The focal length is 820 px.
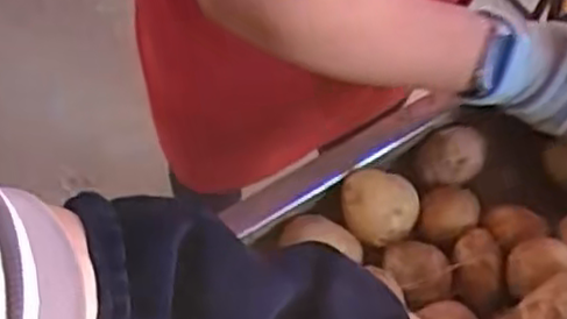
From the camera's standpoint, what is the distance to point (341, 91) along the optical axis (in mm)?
904

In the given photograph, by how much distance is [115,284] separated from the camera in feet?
0.881

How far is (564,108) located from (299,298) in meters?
0.427

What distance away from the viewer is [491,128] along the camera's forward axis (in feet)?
2.267

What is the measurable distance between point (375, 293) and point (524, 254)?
0.356m

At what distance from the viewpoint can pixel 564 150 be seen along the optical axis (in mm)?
692

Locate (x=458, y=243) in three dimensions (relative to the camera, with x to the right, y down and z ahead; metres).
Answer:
(0.133, 0.065, 0.636)

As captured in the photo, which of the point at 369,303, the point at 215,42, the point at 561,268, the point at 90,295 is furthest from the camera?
the point at 215,42

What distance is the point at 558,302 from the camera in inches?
22.66

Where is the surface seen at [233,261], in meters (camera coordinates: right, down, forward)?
(-0.018, 0.037, 0.294)

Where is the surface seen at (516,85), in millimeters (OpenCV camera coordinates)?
(174, -55, 639)

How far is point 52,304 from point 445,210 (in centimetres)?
44.9

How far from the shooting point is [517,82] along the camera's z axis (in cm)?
63.8

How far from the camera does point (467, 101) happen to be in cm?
64.5

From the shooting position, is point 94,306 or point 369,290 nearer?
point 94,306

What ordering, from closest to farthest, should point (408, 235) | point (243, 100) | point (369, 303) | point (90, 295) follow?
point (90, 295), point (369, 303), point (408, 235), point (243, 100)

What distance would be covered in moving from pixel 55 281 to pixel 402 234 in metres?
0.425

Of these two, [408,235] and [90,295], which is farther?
[408,235]

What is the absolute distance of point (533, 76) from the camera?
639 millimetres

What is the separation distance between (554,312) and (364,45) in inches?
8.80

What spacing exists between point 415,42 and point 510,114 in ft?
0.442

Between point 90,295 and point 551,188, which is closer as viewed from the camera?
point 90,295

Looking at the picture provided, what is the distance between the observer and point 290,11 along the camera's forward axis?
494 millimetres
